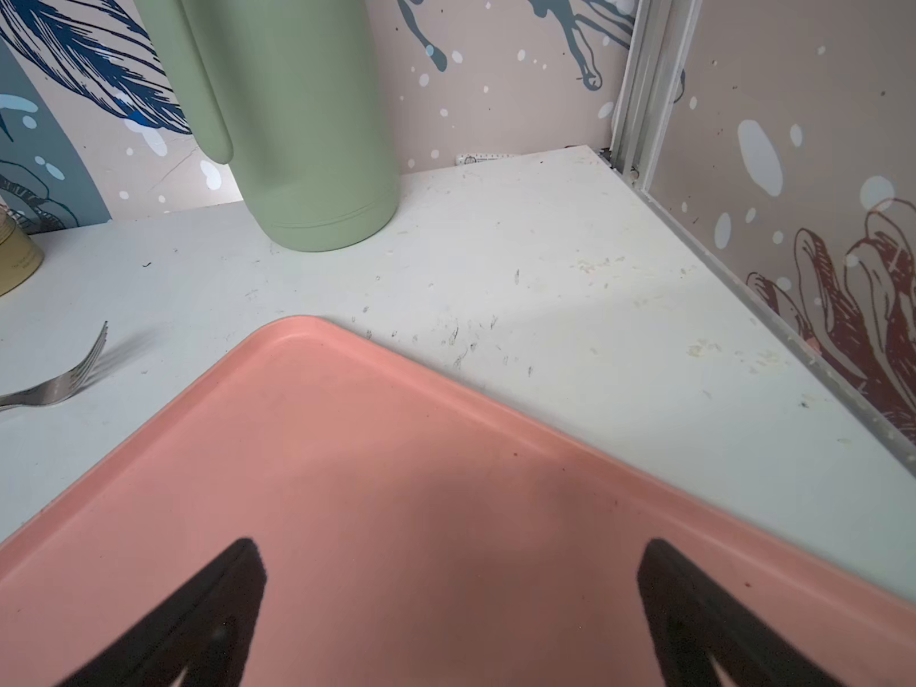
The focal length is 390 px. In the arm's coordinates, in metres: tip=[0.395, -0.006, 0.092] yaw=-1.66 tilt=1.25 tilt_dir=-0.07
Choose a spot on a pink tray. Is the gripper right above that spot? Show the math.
Pink tray: at (453, 535)
Going straight down, the gripper lands at: (459, 632)
Offset right in the picture ≈ -0.002 m
Offset up in the picture ≈ 0.035 m
Picture right, in the arm's axes = (cos(yaw), sin(yaw)) = (cos(-1.66), sin(-1.66)) = (-0.089, -0.996)
Picture up, in the arm's axes = (-sin(yaw), cos(yaw)) = (0.996, -0.089)
Move = offset right × picture right + offset up × picture up = -0.002 × (-0.089, -0.996) + 0.035 × (0.996, -0.089) = (0.035, -0.001) m
Target = tip + move = (0.395, -0.006) + (0.035, -0.001) = (0.430, -0.007) m
Distance to move = √(0.035² + (-0.001)²) = 0.035 m
Lined up (within 0.02 m)? 0.035 ≥ 0.02, so no
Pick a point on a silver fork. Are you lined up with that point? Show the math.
Silver fork: at (56, 390)
Going straight down, the gripper lands at: (459, 632)
Offset right in the picture ≈ -0.263 m
Offset up in the picture ≈ 0.124 m
Picture right, in the arm's axes = (cos(yaw), sin(yaw)) = (cos(-1.66), sin(-1.66)) = (-0.089, -0.996)
Picture up, in the arm's axes = (-sin(yaw), cos(yaw)) = (0.996, -0.089)
Move = offset right × picture right + offset up × picture up = -0.263 × (-0.089, -0.996) + 0.124 × (0.996, -0.089) = (0.147, 0.251) m
Target = tip + move = (0.395, -0.006) + (0.147, 0.251) = (0.542, 0.245) m
Distance to move = √(0.147² + 0.251²) = 0.291 m
Lined up (within 0.02 m)? 0.291 ≥ 0.02, so no
